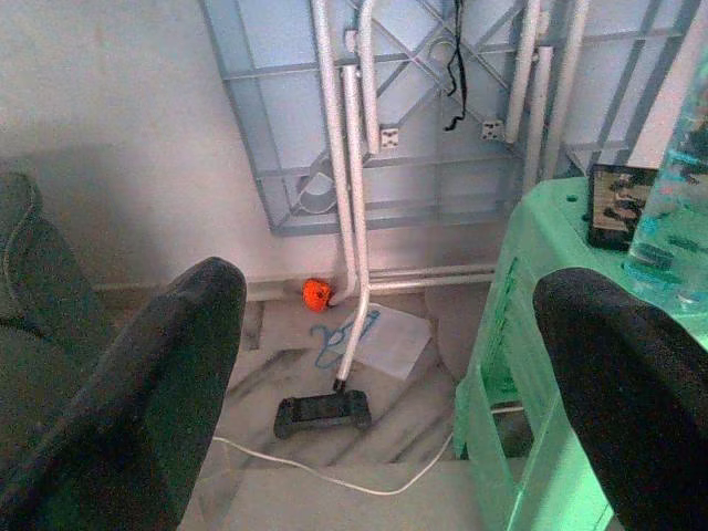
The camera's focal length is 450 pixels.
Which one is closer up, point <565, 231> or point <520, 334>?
point <565, 231>
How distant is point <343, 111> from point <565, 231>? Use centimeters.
about 48.1 centimetres
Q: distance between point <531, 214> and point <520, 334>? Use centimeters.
about 15.4 centimetres
